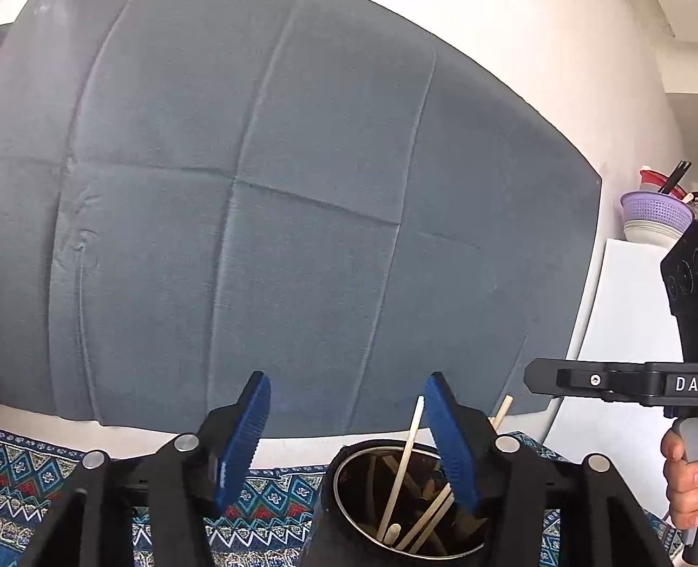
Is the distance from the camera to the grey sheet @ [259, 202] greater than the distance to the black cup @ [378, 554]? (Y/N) Y
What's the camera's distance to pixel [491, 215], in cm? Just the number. 48.0
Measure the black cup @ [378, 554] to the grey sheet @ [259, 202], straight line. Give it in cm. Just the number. 32.1
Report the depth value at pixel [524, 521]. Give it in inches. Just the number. 2.0
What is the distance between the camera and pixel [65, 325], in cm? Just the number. 26.6
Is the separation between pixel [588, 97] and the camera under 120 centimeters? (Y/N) Y
